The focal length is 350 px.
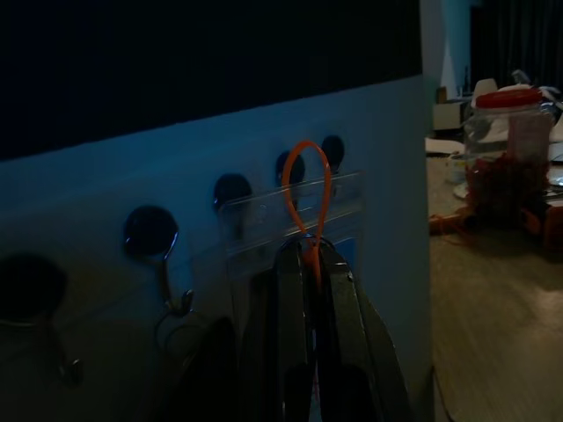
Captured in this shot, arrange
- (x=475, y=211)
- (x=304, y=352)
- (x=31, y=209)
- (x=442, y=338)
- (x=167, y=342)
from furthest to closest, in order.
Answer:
(x=475, y=211) → (x=442, y=338) → (x=167, y=342) → (x=31, y=209) → (x=304, y=352)

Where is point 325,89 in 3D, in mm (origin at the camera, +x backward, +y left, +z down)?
(-213, -26, -75)

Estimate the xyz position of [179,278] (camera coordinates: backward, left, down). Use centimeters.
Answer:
(-14.7, 4.3, 2.8)

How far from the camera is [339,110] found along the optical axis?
223mm

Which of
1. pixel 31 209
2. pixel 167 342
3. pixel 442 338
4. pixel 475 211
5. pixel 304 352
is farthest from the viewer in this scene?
pixel 475 211

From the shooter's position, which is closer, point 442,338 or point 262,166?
point 262,166

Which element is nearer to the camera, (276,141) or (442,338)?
(276,141)

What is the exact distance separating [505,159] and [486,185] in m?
0.06

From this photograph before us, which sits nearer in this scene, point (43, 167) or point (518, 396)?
point (43, 167)

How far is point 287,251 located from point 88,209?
75mm

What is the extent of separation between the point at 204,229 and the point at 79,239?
0.05 m

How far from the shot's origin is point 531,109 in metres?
0.60

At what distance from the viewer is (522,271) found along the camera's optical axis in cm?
53.6

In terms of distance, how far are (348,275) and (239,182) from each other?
0.09 m

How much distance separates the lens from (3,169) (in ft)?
0.35

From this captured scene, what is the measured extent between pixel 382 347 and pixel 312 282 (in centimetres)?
2.6

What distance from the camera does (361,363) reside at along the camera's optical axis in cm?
6.6

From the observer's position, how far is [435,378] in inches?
15.25

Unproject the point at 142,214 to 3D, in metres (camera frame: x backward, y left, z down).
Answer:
(-0.131, 0.053, 0.001)

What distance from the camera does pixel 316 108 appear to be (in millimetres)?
207

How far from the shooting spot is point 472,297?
0.50 meters

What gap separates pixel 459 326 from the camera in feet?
1.47
